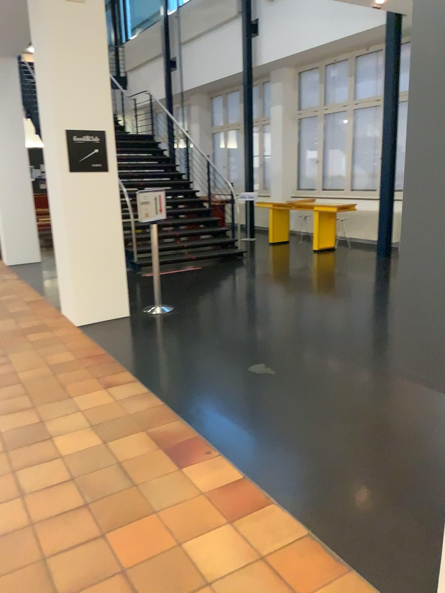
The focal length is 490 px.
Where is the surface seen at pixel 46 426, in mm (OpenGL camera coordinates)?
(-1105, -860, -3107)

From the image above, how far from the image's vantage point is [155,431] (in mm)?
3014

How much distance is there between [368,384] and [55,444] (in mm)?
2175

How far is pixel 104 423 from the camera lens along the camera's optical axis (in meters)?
3.12

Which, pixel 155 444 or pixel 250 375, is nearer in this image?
pixel 155 444

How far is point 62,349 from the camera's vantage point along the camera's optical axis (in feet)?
14.7

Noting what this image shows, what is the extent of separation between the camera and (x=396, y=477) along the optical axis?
249 cm

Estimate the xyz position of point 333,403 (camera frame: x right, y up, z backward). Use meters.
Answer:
(0.75, -0.76, -3.31)

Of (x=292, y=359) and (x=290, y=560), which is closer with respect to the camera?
(x=290, y=560)

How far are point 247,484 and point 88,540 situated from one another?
792 millimetres

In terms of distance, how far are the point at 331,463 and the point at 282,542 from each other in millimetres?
651

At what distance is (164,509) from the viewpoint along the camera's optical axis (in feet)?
7.52

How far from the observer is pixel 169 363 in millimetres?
4133

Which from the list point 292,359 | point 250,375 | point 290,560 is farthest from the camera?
point 292,359

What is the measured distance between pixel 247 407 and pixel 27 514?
1486 mm

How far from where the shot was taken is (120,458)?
2.72 meters

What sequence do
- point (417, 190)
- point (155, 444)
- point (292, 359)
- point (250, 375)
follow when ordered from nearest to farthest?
point (417, 190), point (155, 444), point (250, 375), point (292, 359)

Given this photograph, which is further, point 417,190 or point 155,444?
point 155,444

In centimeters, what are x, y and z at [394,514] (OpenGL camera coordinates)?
(78, -101, -222)

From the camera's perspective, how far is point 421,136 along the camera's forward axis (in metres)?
1.38

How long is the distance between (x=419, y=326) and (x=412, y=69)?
75 cm

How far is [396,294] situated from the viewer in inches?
59.7

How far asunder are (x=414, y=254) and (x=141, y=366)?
3.03 meters
